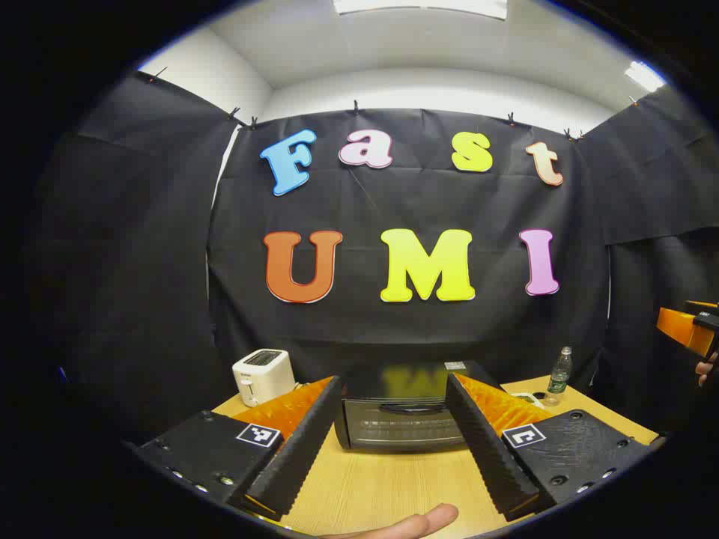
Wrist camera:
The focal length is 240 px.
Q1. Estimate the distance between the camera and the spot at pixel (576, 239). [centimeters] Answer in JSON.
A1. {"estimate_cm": 68}

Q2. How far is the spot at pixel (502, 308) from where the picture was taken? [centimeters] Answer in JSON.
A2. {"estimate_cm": 72}

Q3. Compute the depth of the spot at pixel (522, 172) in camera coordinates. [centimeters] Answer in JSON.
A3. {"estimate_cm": 77}

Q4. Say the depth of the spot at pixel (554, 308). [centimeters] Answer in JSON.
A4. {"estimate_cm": 68}

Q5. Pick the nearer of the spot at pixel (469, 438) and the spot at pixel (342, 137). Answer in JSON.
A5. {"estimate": "spot at pixel (469, 438)"}

